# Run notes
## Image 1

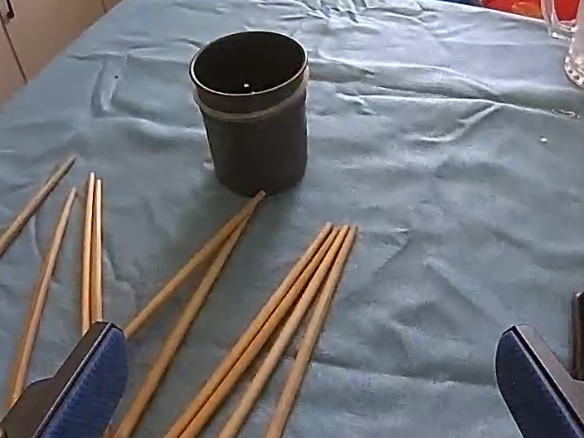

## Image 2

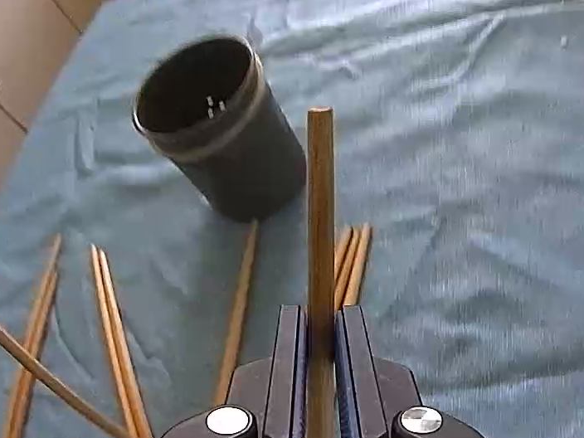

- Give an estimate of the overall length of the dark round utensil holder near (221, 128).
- 12.3 cm.
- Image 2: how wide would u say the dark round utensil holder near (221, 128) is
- 7.3 cm.
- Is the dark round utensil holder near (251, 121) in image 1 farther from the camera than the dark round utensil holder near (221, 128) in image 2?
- Yep.
